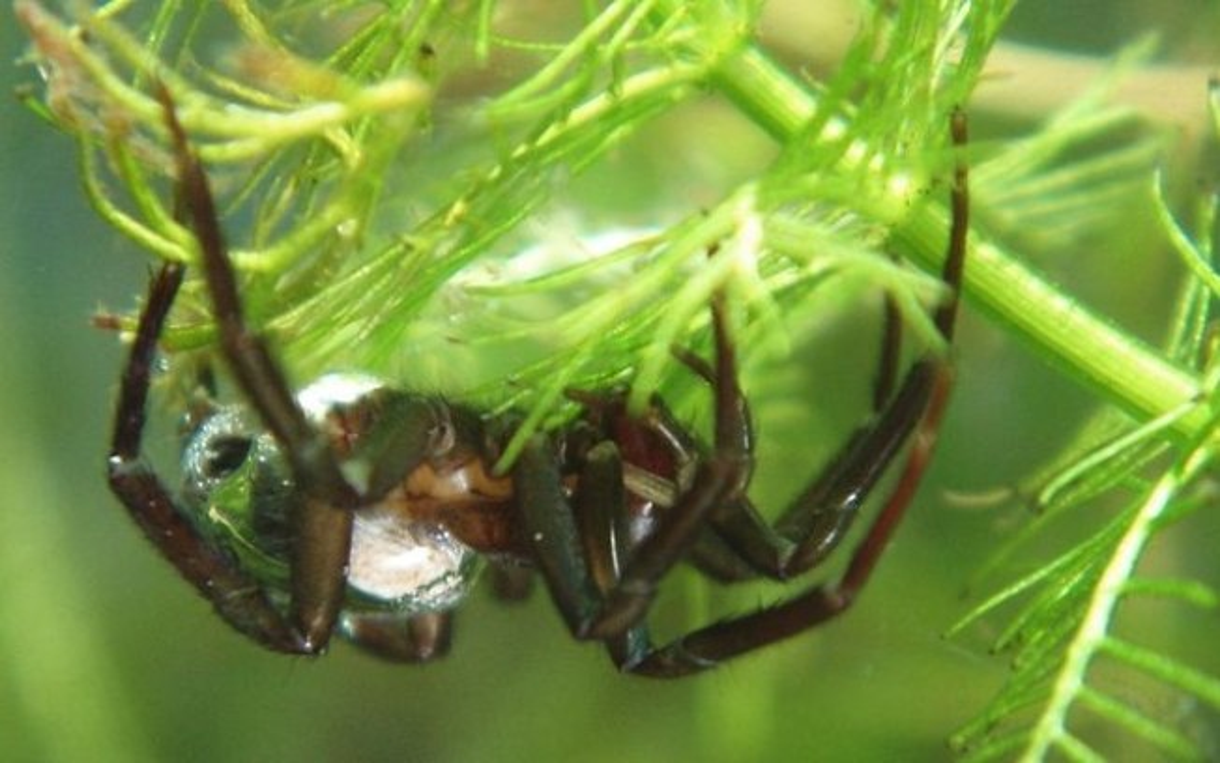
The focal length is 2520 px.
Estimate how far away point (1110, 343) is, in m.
0.07
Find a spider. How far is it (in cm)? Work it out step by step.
Position in the image: (438, 500)
Endpoints: (109, 477), (910, 500)
Size in the image = √((910 - 109)² + (500 - 477)²) = 801 px
Real size ≈ 2.4 cm
Distance = focal length × real size / size in the image = 2520 × 2.4 / 801 = 7.6 cm
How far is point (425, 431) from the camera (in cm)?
7.6
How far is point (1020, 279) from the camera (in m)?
0.07
